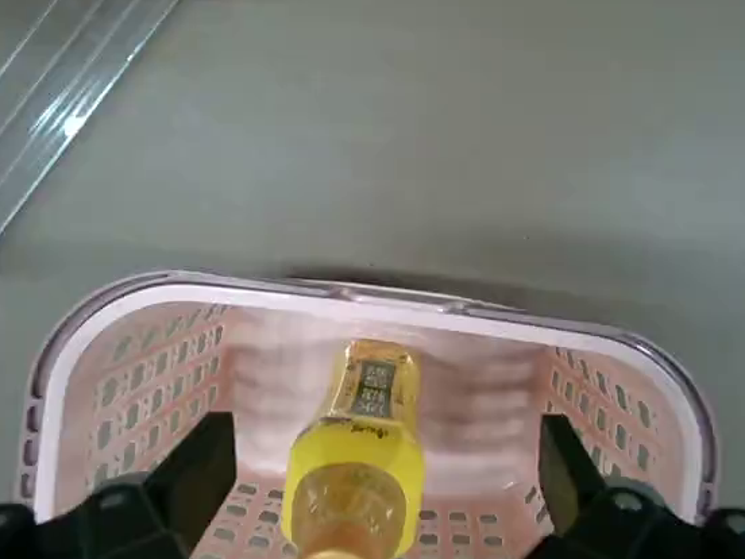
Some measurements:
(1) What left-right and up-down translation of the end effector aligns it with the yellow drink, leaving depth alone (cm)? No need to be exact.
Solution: left 2, down 4
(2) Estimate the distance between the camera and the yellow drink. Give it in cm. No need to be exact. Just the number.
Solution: 22
